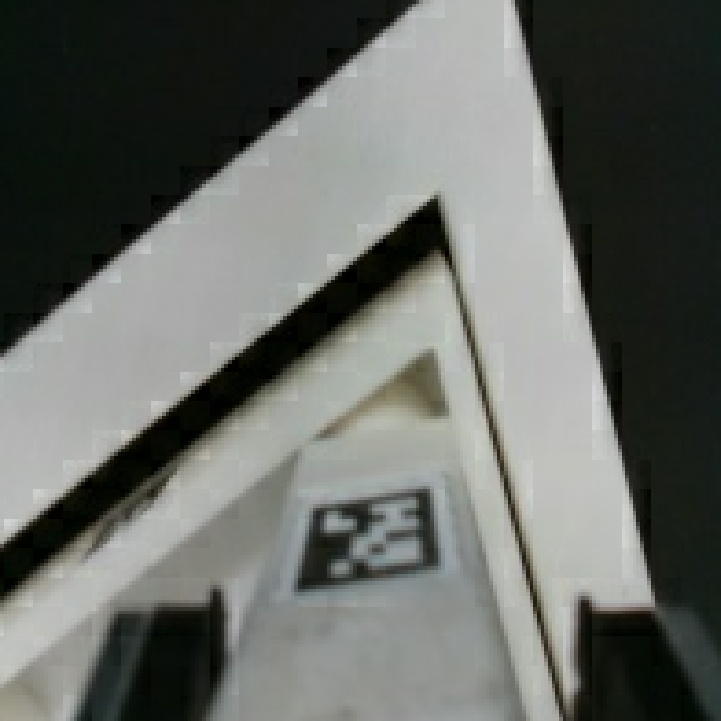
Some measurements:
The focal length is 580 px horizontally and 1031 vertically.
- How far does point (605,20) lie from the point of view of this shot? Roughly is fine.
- 0.14 meters
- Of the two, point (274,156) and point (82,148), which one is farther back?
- Point (82,148)
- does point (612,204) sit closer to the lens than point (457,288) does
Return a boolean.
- False
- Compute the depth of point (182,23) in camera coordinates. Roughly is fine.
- 0.14 meters
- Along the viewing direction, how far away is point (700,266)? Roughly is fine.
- 0.14 meters
